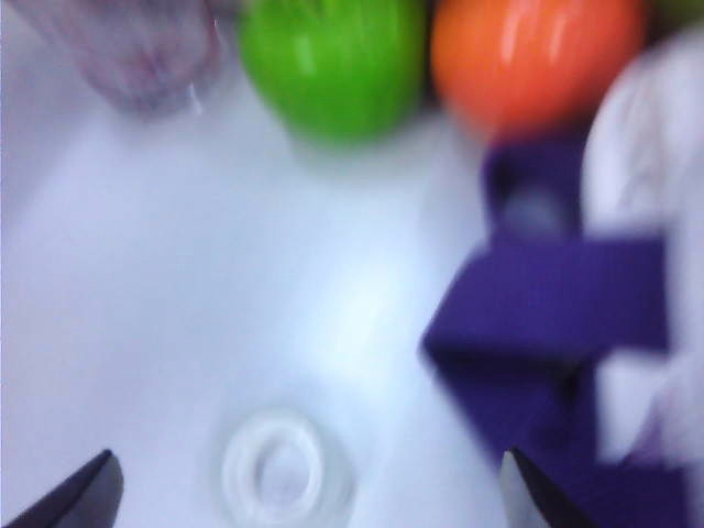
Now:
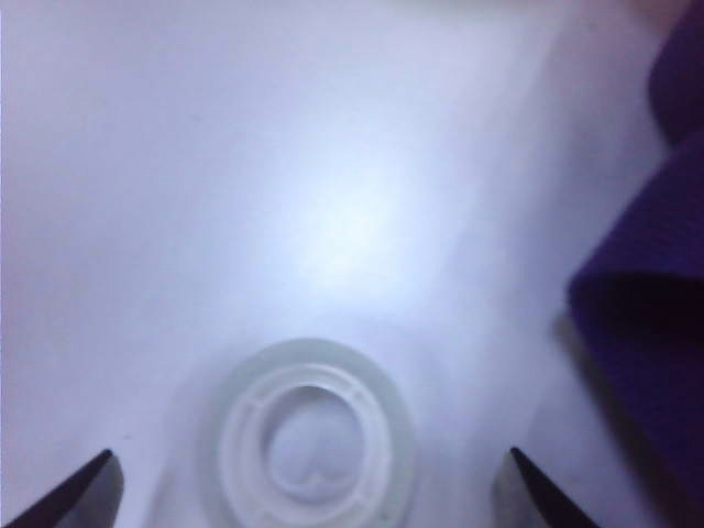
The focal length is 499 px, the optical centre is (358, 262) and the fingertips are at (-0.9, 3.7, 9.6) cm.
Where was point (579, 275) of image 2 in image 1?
[426, 338]
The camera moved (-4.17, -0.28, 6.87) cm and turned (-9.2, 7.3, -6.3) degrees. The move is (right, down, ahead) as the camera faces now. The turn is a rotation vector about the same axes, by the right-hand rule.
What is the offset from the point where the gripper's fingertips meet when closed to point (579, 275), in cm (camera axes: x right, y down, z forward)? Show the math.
In image 1: (426, 338)
Lens distortion: small
Without the rotation = (426, 338) rotated by (9.2, -7.3, 6.3) degrees = (357, 260)
Shift in x = 357 - 579 = -222 px
Pixels from centre = 357 - 358 = -1 px
Depth = (focal length * move right - pixels from centre * move ahead) / shift = (499 * (-4.17) - (-1) * 6.87) / (-222) = (-2080.83 - (-6.87)) / (-222) = -2073.96 / (-222) = 9.3 cm
Right of the camera = (x - centre x) * depth / focal length = (579 - 358) * 9.3 / 499 = 4.1 cm
Down from the camera = (y - centre y) * depth / focal length = (275 - 262) * 9.3 / 499 = 0.2 cm
Offset = (right, down, depth) - fingertips = (4.1, 0.2, 9.3) - (-0.9, 3.7, 9.6) = (5.0, -3.5, -0.3) cm
Between the fingers? no
